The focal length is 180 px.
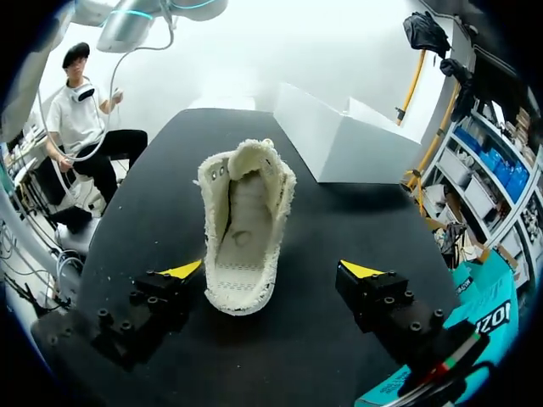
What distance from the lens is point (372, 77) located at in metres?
1.138

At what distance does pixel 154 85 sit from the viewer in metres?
0.984

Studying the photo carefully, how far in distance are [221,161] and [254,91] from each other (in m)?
1.350

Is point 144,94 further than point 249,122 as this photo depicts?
Yes

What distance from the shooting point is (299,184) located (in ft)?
1.071

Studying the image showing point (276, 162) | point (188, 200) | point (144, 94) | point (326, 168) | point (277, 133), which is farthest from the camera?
point (144, 94)

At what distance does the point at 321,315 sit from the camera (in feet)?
0.555

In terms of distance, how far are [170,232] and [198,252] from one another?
2.01 inches

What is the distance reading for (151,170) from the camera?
288 millimetres

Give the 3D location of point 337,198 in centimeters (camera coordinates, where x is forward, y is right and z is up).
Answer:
(31.7, 11.9, 0.6)

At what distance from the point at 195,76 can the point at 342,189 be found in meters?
1.398

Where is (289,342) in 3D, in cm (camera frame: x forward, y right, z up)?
(14.4, 1.7, -14.6)

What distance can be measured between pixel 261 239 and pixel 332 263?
0.100 metres

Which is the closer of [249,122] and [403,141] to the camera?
[403,141]

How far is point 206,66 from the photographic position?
1.000m

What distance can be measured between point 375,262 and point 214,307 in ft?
0.758

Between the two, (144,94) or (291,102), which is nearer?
(291,102)

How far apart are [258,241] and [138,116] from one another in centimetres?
171.9

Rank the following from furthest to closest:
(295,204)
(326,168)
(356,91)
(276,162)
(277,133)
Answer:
(356,91), (277,133), (326,168), (295,204), (276,162)

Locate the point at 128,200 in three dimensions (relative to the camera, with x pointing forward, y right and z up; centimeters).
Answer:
(22.8, -24.3, 0.3)

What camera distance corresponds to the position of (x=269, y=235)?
225 millimetres

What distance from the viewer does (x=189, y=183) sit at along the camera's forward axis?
0.918ft

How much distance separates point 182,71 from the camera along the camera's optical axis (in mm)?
978
